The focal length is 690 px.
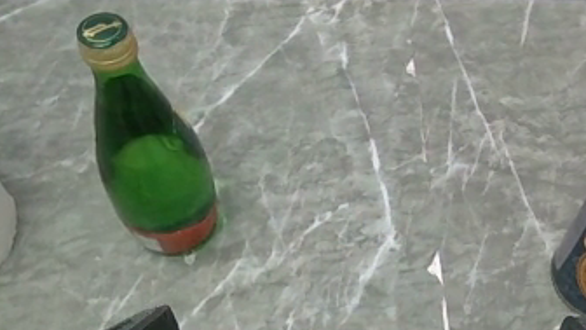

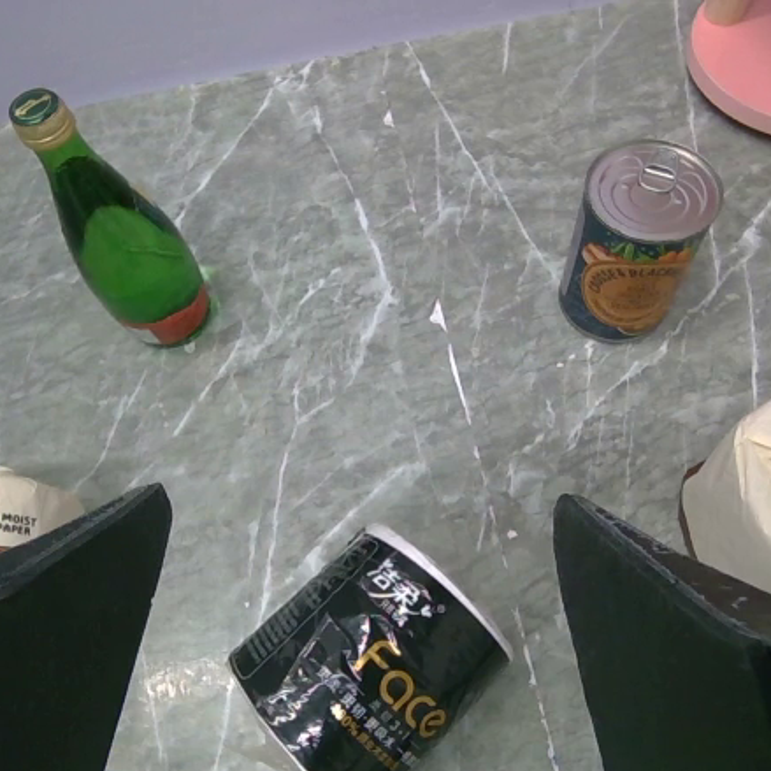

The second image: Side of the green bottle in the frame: left.
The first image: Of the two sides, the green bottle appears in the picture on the left.
